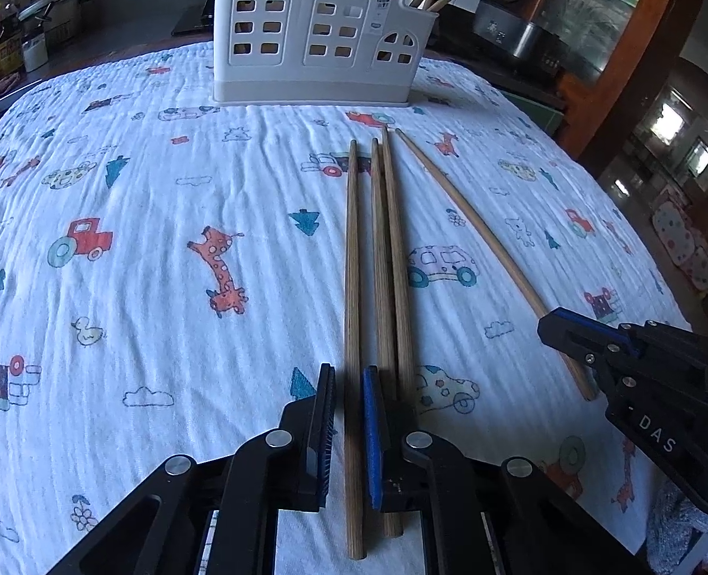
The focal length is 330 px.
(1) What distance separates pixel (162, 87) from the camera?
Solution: Maybe 246 millimeters.
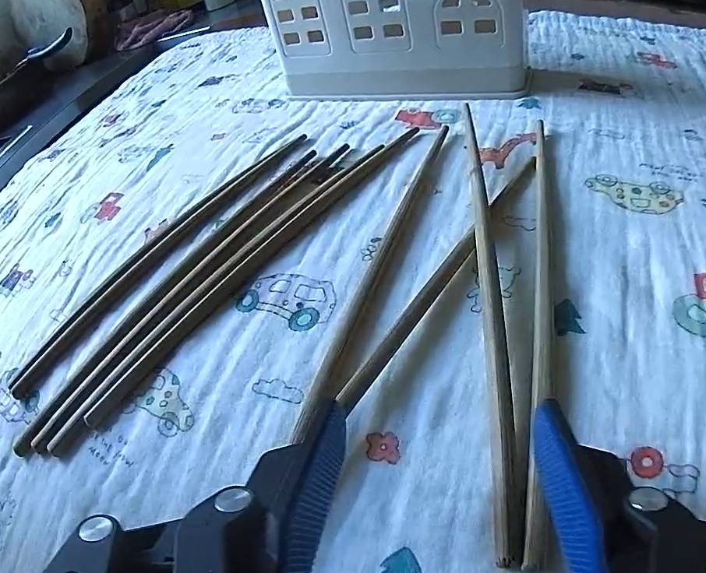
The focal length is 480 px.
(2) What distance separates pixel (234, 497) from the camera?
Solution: Maybe 78 millimeters.
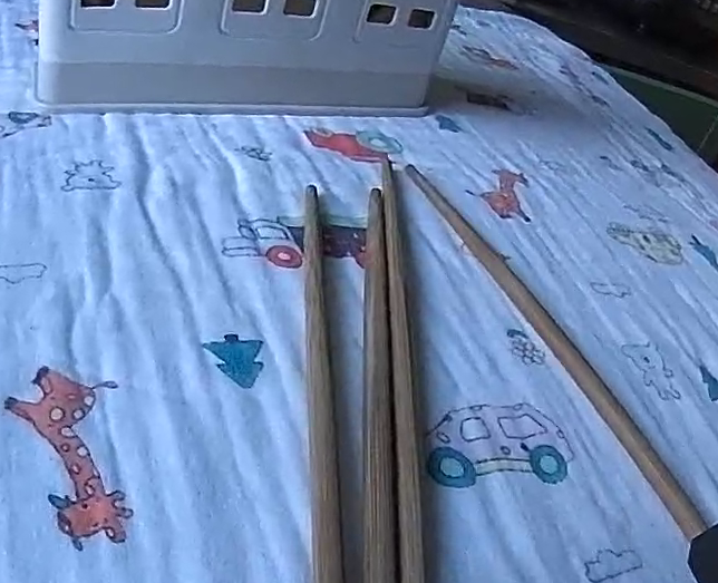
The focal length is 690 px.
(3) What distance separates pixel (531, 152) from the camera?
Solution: Maybe 359 millimeters.
